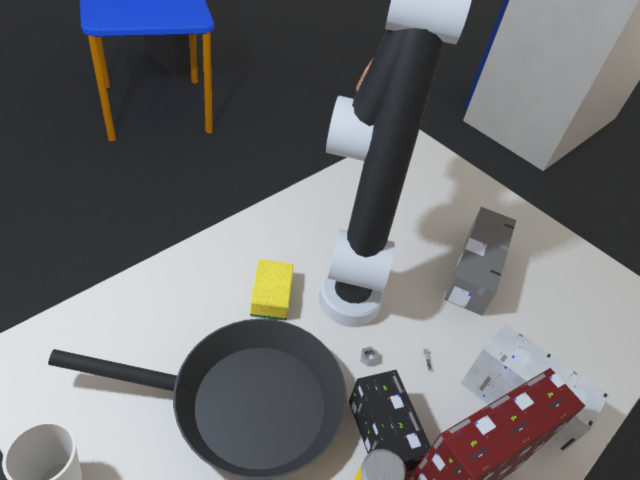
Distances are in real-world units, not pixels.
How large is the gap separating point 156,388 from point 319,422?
241 millimetres

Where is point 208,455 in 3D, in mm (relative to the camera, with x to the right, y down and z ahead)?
(-145, 280, 693)

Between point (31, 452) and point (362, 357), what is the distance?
462mm

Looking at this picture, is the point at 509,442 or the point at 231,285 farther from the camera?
the point at 231,285

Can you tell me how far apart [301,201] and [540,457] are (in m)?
0.613

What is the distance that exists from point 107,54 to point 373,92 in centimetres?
220.9

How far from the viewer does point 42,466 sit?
0.666m

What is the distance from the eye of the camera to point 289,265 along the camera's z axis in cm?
91.2

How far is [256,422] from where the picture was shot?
29.71 inches

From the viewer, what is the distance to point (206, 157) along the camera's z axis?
2.103 metres

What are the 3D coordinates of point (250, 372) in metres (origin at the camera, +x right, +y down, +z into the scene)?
(-0.105, 0.200, 0.806)

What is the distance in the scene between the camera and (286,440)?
0.743 meters

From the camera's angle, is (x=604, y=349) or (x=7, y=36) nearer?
(x=604, y=349)

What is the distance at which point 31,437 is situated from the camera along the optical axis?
62.7 cm

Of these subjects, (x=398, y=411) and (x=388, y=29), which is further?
(x=398, y=411)

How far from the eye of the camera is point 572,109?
211.2cm

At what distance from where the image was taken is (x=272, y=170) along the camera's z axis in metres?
2.101
